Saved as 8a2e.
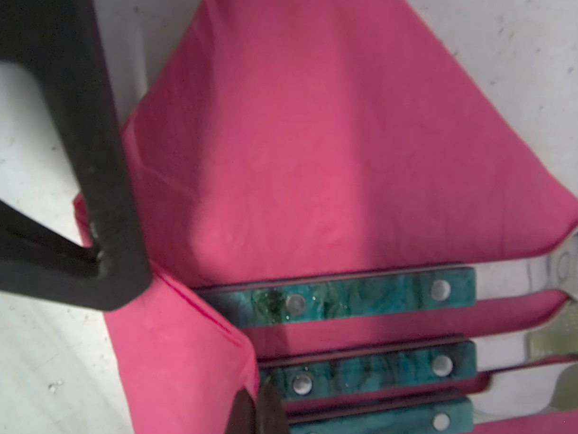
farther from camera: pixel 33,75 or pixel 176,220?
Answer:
pixel 176,220
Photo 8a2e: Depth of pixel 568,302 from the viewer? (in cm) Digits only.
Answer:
12.5
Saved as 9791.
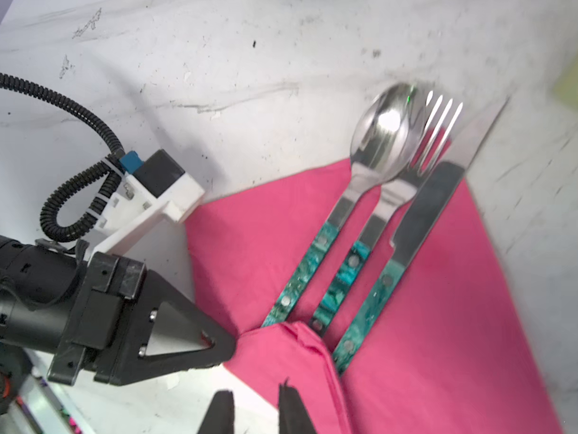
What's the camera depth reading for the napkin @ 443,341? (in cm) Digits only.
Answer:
20.3
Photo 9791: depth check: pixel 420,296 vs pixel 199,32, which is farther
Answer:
pixel 199,32
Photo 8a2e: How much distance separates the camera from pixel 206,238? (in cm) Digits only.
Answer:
10.4
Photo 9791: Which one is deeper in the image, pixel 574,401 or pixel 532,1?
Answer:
pixel 532,1
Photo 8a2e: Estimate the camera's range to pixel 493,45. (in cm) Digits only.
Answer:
11.4
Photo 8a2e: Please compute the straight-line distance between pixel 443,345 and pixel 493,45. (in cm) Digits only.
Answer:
9.4
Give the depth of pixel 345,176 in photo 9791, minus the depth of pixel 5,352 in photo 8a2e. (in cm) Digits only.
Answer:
13.6
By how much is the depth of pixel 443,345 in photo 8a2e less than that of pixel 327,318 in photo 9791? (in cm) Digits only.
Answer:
10.0
